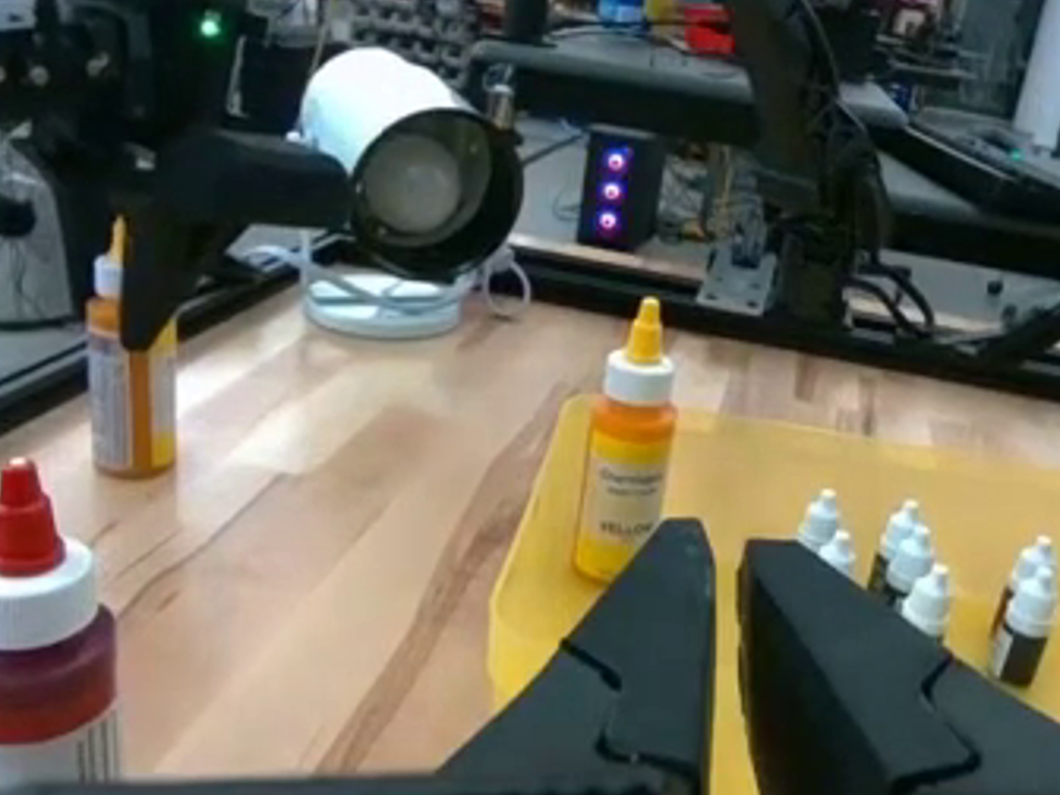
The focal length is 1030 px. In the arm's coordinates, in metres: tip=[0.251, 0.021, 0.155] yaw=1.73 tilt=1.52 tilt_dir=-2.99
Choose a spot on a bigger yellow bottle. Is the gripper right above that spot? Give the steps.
Bigger yellow bottle: at (629, 411)
Spot straight below the gripper: below the picture
Gap right in the picture: about -0.003 m
Gap up in the picture: about 0.254 m
Picture right, in the arm's axes = (cos(yaw), sin(yaw)) = (cos(1.73), sin(1.73)) = (-0.159, 0.987)
Picture up, in the arm's axes = (-sin(yaw), cos(yaw)) = (-0.987, -0.159)
Move = gap right * picture right + gap up * picture up = -0.003 * (-0.159, 0.987) + 0.254 * (-0.987, -0.159) = (-0.250, -0.043) m
New position = tip + move = (0.251, 0.021) + (-0.250, -0.043) = (0.001, -0.022) m
Distance to move = sqrt((-0.250)^2 + (-0.043)^2) = 0.254 m
Lined up (within 0.02 m)? 0.254 >= 0.02, so no
